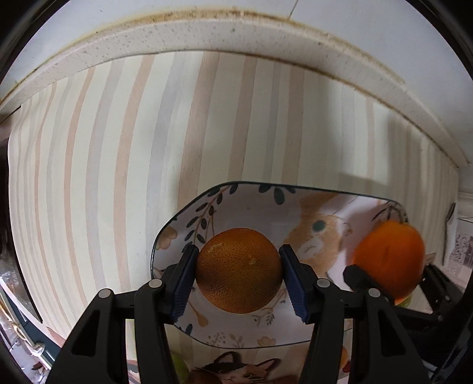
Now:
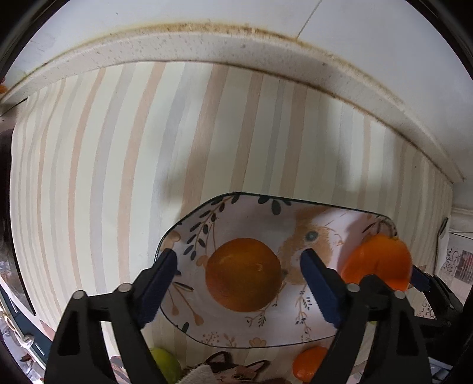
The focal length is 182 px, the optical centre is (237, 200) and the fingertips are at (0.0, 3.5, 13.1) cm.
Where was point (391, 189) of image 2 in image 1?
[398, 174]
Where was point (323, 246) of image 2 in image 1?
[331, 236]
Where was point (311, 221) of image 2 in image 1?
[318, 210]
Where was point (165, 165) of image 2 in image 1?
[159, 159]
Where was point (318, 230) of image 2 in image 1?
[326, 219]
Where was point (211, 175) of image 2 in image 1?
[207, 168]
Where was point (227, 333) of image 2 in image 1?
[234, 334]
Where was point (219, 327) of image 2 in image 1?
[225, 328]
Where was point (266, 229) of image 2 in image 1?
[270, 221]
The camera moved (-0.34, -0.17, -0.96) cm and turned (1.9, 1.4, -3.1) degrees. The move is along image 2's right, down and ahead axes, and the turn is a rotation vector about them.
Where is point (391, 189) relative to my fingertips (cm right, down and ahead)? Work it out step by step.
Match in image 1: (398, 174)
Lens distortion: too large to triangulate
Depth ≈ 15.3 cm
Right of the camera ≈ 17.8 cm
Down from the camera ≈ -1.3 cm
Offset = (right, down, depth) − fingertips = (17.8, -1.3, 15.3) − (0.0, 3.5, 13.1) = (17.8, -4.8, 2.2) cm
Between the fingers? no
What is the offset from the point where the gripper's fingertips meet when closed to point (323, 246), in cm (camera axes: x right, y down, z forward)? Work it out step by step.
Match in image 1: (331, 236)
Lens distortion: too large to triangulate
Depth ≈ 13.8 cm
Right of the camera ≈ 7.2 cm
Down from the camera ≈ 3.8 cm
Offset = (right, down, depth) − fingertips = (7.2, 3.8, 13.8) − (0.0, 3.5, 13.1) = (7.2, 0.3, 0.7) cm
Between the fingers? no
